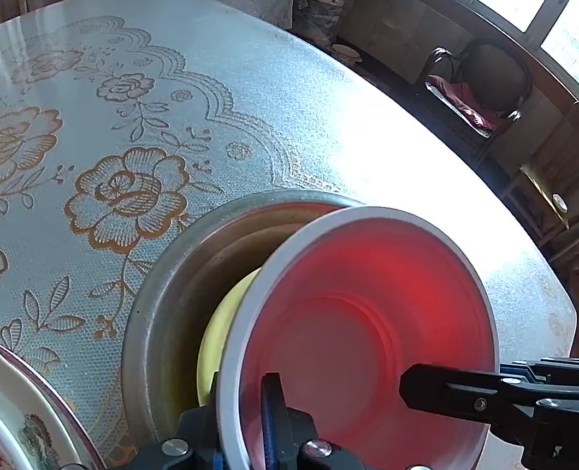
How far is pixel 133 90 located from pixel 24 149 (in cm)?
11.5

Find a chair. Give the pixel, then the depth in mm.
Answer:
[489,82], 1625 mm

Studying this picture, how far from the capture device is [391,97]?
2.120m

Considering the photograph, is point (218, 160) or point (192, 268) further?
point (218, 160)

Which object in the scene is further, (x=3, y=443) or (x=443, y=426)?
(x=443, y=426)

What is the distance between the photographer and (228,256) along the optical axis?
0.147m

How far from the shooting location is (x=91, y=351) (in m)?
0.145

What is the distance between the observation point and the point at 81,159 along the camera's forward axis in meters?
0.215

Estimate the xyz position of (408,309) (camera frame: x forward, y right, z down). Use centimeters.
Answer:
(13.7, 5.2, 3.0)

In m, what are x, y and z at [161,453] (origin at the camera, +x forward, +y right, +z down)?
(0.062, -0.029, 0.050)

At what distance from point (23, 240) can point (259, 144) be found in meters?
0.190

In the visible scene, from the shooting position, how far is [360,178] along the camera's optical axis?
0.276 m

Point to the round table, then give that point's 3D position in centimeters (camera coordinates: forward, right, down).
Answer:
(302,103), at (32.1, 1.6, -13.3)

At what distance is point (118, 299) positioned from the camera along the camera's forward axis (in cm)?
16.5

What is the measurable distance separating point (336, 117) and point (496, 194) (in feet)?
5.750

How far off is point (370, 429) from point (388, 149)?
0.259 meters

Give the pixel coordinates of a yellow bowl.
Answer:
(221, 333)

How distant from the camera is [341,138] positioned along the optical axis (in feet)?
0.995

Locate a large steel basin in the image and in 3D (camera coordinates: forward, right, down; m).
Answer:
[160,306], at (0.119, -0.049, 0.026)

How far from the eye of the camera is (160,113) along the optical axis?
0.263m

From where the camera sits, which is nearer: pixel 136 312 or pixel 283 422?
pixel 283 422
